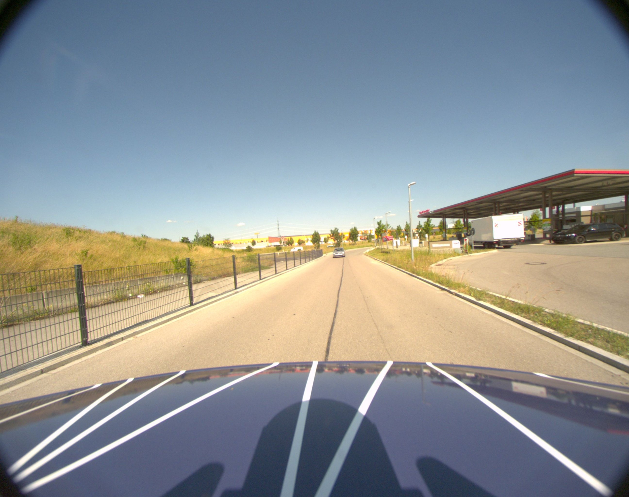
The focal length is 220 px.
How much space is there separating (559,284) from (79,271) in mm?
20824

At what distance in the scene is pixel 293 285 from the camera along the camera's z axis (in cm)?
1016

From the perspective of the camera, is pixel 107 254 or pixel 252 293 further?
pixel 107 254

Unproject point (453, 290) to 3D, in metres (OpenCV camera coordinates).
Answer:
(4.35, 1.25, 6.95)

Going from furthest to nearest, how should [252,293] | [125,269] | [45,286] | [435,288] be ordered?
[125,269] → [45,286] → [252,293] → [435,288]

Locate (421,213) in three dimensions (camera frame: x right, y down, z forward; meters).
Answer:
(23.15, -8.18, 48.37)

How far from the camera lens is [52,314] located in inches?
265

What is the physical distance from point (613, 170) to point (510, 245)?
8.92 metres

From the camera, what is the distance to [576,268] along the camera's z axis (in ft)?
32.8

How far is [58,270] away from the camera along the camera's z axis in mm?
11349

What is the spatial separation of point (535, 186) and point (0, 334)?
1358 inches

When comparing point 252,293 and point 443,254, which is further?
point 443,254

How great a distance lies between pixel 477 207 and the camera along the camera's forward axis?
37.0m

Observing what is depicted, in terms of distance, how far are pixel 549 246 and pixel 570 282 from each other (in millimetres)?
19571

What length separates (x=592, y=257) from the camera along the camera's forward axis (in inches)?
479

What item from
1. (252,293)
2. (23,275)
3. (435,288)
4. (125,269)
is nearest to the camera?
(435,288)

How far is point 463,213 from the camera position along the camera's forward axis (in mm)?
44220

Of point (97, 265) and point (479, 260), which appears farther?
point (479, 260)

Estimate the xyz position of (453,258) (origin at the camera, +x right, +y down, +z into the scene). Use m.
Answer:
(10.45, 0.55, 16.74)

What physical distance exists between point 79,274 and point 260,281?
935cm

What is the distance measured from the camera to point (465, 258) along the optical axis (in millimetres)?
16787

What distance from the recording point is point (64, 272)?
11.1 metres

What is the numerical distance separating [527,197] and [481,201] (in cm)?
509
